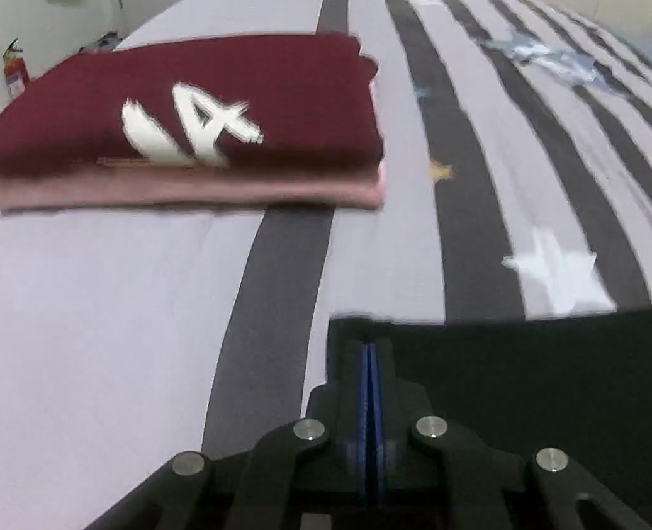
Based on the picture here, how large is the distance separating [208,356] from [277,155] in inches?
4.67

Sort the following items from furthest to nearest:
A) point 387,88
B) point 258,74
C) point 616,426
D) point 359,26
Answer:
point 359,26
point 387,88
point 258,74
point 616,426

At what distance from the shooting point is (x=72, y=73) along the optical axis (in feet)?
0.882

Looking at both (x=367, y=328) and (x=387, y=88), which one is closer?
(x=367, y=328)

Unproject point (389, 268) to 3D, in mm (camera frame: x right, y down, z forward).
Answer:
(36, 2, 219)

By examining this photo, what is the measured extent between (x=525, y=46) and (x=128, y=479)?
2.184ft

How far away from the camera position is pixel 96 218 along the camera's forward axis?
0.816 ft

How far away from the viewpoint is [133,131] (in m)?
0.224

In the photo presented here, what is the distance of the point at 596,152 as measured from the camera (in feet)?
0.983

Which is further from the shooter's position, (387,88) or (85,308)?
(387,88)

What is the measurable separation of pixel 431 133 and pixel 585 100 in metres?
0.257

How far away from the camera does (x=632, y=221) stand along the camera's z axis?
0.242 metres

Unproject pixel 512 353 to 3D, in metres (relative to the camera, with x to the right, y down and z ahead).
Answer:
(0.090, 0.044, 0.170)

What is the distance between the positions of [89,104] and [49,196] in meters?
0.078

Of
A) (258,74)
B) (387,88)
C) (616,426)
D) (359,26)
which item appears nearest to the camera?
(616,426)

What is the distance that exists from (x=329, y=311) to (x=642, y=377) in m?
0.178

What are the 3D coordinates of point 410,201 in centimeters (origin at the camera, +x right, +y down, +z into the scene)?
(5.6, -4.3, 25.2)

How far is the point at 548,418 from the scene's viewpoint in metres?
0.146

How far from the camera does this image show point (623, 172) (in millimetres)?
281

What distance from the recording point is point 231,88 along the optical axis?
24.4 centimetres

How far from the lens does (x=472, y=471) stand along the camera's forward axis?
6.2cm

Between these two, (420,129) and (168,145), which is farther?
(420,129)

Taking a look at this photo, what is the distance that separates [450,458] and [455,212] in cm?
20.3
